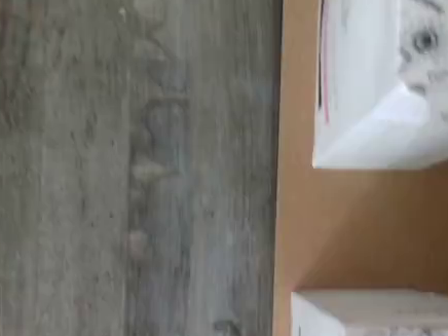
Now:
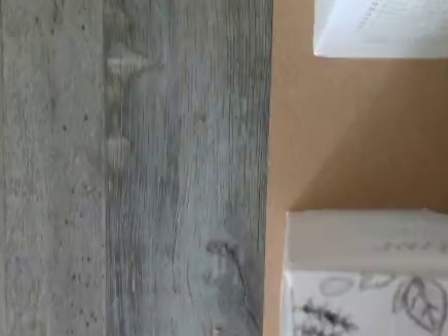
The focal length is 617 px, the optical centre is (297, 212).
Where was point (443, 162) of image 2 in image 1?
[416, 251]
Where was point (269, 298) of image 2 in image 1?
out of view
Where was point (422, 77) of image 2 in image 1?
[398, 184]
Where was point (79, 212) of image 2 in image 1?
[102, 297]
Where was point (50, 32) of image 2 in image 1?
[83, 144]
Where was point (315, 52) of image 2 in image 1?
[314, 165]
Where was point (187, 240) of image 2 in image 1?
[196, 321]
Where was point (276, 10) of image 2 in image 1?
[282, 132]
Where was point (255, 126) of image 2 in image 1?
[256, 221]
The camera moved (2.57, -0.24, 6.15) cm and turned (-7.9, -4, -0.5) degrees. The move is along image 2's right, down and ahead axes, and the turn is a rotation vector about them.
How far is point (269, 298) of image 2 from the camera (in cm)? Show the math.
In image 1: out of view, so can't triangulate
Estimated depth ≈ 29.1 cm
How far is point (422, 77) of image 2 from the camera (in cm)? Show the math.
In image 1: (398, 184)
Lens distortion: small
Corrected for the turn = (398, 184) rotated by (7.9, 4, 0.5) degrees = (446, 98)
Parallax in x = 446 − 422 = 24 px
Pixels from centre = 446 − 297 = 149 px
Depth = (focal length × move right − pixels from centre × move ahead) ÷ parallax = (617 × 2.57 − 149 × 6.15) ÷ 24 = (1585.69 − 916.35) ÷ 24 = 669.34 ÷ 24 = 27.9 cm
